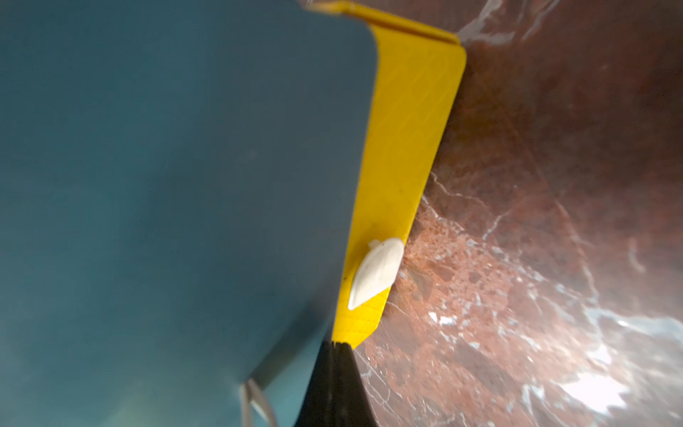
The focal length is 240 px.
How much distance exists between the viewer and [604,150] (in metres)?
0.08

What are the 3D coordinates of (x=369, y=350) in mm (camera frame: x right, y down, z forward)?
(33, 119, 227)

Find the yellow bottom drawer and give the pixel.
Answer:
[406,129]

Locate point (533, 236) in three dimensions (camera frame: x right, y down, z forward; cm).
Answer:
(8.5, 0.9, 10.2)

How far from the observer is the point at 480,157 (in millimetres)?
109

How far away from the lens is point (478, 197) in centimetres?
11.4

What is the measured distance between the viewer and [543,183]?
9.4 centimetres

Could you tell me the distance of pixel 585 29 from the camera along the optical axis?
76 mm

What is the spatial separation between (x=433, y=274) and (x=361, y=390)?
0.311ft

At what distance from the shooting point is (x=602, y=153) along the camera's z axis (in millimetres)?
80

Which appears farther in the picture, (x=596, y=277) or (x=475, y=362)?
(x=475, y=362)

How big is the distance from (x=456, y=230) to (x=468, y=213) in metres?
0.01

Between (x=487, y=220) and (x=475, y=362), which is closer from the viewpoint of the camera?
(x=487, y=220)

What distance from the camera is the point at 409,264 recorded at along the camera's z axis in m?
0.16

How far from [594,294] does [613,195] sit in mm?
36

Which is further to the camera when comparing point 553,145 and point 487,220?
point 487,220

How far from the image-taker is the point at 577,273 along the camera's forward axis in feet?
0.31

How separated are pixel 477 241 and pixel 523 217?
0.077ft
